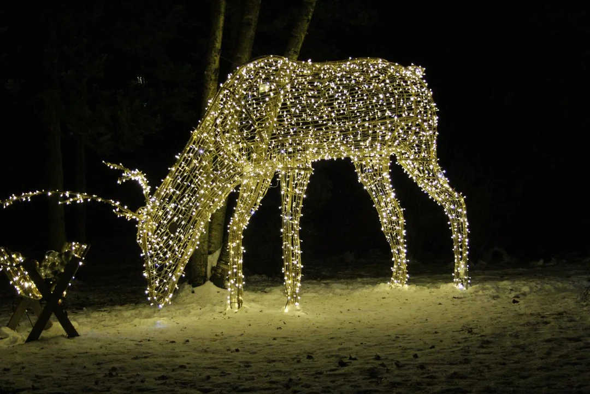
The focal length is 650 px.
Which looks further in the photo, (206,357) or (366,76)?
(366,76)

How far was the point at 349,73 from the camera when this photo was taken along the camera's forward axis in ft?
24.7

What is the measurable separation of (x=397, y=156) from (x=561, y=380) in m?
4.20

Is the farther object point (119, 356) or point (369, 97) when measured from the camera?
point (369, 97)

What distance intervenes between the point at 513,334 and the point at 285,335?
2.22 metres

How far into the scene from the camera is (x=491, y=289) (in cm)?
869

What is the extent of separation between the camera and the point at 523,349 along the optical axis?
5.65 meters

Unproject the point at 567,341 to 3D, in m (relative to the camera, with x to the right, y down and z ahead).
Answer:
(2.48, 1.31, 5.88)

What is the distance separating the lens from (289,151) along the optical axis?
7348mm

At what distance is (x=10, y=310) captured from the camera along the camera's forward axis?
8648 millimetres

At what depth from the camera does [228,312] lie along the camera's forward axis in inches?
304

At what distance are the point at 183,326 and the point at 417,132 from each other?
373 cm

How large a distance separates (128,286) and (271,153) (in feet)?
17.1

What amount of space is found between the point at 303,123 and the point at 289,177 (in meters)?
0.65

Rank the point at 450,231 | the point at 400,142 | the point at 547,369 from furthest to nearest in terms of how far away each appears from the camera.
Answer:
the point at 450,231
the point at 400,142
the point at 547,369

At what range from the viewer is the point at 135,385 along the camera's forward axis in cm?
483

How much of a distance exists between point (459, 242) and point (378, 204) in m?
1.21

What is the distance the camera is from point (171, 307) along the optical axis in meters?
8.38

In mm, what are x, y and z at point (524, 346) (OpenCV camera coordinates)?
(2043, 1332, 5770)

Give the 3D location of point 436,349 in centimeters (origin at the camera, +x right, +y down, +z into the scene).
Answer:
(127, 136, 578)

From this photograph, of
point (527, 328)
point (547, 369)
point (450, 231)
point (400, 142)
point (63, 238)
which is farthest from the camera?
point (450, 231)

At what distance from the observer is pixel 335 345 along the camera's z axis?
6035 mm

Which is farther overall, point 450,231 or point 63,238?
point 450,231
